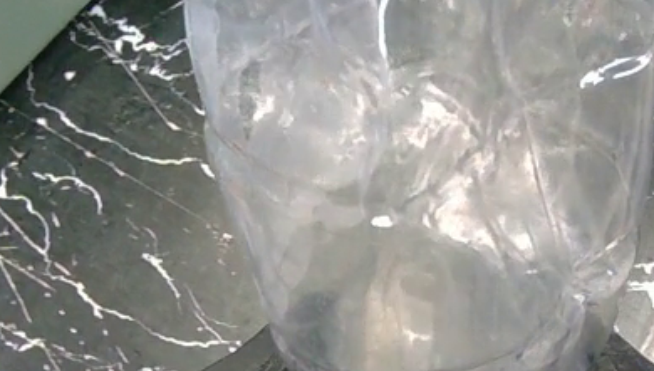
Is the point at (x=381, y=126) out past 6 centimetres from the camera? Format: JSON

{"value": true}

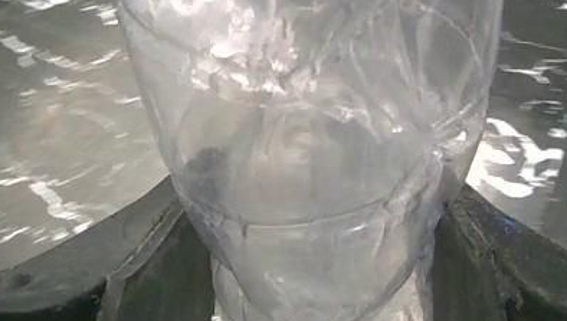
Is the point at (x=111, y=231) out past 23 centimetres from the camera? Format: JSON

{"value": false}

